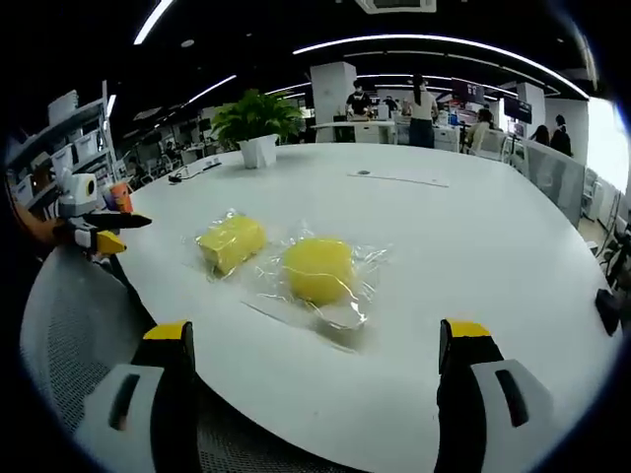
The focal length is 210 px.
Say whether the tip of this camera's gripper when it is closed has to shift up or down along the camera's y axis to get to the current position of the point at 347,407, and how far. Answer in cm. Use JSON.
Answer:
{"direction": "down", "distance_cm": 8.3}

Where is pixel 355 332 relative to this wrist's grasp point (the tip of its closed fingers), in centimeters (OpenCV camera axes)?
(2.6, 4.2, 5.4)

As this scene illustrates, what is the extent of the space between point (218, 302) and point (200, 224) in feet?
0.88

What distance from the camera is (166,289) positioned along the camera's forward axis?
25.0cm

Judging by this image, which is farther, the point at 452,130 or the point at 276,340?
the point at 452,130

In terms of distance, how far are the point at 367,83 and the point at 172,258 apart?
680.2cm

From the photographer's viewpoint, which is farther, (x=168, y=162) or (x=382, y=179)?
(x=168, y=162)

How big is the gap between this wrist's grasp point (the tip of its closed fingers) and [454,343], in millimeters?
78

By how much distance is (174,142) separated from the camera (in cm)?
466.4

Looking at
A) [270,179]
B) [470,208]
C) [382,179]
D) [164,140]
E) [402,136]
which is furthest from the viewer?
[164,140]

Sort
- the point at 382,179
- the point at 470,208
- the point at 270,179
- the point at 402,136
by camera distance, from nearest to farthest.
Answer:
the point at 470,208, the point at 382,179, the point at 270,179, the point at 402,136

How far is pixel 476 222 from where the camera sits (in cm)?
31.1

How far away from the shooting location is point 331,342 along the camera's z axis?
17.6cm

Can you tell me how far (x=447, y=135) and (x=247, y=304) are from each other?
321.8 cm

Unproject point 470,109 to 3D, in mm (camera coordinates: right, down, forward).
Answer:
(2347, -1875, 2096)

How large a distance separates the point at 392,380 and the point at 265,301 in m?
0.16

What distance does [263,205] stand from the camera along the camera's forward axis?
0.47m

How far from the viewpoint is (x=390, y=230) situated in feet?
1.06

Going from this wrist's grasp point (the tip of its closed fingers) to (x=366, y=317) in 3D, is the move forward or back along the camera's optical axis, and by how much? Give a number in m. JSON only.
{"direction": "forward", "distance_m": 0.068}

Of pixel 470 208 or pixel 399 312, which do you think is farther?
pixel 470 208

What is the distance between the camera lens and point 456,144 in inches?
92.11

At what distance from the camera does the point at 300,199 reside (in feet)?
1.53

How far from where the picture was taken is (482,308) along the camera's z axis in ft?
0.55

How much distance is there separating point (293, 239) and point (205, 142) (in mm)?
5892

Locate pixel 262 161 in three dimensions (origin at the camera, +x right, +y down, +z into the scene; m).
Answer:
(-0.220, -0.289, 0.786)

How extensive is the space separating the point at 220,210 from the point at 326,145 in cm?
80.1

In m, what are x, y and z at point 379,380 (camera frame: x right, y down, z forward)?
(0.052, 0.125, 0.136)
